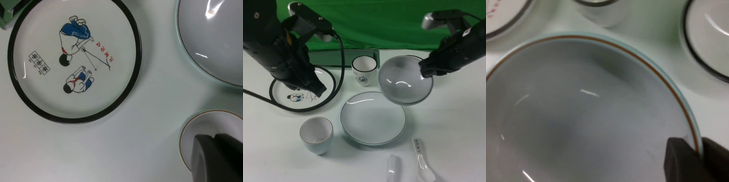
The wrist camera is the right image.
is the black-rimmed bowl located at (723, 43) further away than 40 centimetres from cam no
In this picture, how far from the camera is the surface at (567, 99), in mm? 167 millimetres
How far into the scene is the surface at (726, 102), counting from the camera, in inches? 10.2 inches
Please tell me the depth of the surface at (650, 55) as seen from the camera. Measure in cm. 28.2 centimetres
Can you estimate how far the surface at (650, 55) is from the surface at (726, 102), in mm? 100 millimetres
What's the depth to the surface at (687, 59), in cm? 27.4 centimetres
